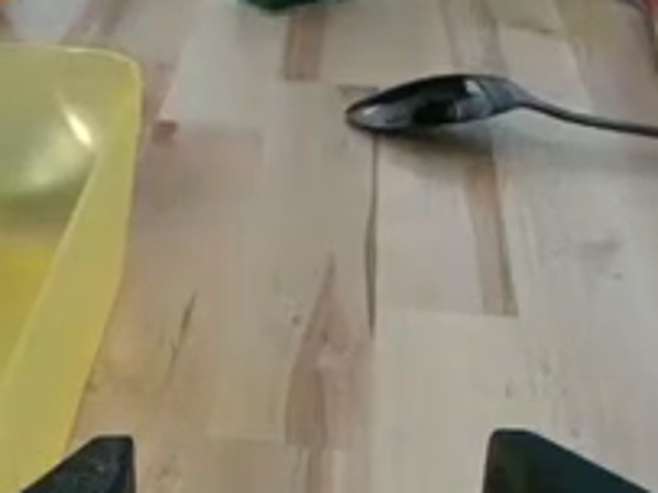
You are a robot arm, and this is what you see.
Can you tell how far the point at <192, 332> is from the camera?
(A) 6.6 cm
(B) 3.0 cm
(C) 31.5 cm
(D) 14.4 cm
C
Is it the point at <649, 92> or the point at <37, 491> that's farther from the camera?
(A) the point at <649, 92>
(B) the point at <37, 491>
A
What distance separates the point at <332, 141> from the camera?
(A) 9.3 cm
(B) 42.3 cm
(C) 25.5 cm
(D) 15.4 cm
B
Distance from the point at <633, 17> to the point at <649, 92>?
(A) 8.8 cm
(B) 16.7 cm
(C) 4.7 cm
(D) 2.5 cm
A
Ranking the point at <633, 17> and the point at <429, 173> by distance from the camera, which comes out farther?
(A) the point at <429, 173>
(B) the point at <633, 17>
B
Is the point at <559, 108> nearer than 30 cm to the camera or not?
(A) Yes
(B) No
B
